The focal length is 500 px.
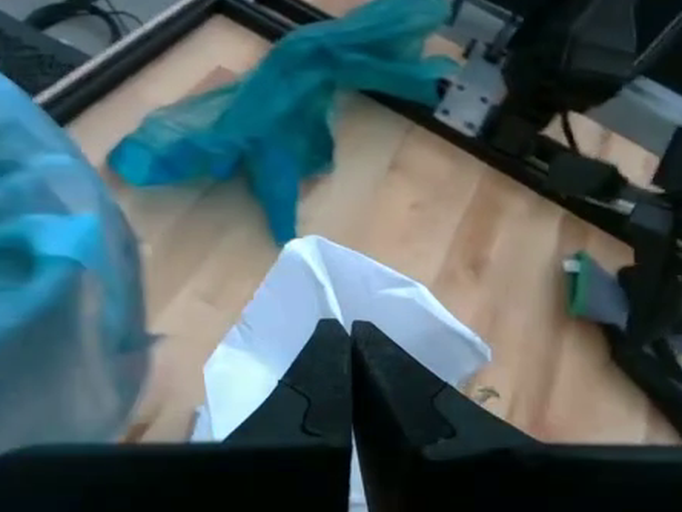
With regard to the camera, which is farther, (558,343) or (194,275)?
(558,343)

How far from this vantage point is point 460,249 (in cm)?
50.0

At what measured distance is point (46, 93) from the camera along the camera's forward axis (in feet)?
1.449

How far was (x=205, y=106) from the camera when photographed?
0.431 m

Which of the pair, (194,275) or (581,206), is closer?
(194,275)

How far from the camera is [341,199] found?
489 mm

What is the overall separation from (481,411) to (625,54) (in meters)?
0.494

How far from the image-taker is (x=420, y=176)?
1.767 ft

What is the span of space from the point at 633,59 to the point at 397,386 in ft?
1.637

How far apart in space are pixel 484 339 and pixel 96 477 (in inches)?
17.60

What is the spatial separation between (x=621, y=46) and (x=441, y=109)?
0.179m

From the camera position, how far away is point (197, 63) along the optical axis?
1.722 ft

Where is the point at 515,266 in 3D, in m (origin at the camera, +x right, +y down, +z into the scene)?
(0.173, 0.011, 0.510)

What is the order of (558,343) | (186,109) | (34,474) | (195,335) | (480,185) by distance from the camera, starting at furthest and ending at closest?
(480,185), (558,343), (186,109), (195,335), (34,474)

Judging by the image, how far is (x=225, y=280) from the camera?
0.405m

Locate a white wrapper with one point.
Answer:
(334, 312)

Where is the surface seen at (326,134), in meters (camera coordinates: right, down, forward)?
(-0.015, -0.116, 0.477)

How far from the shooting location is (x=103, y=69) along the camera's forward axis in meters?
0.471
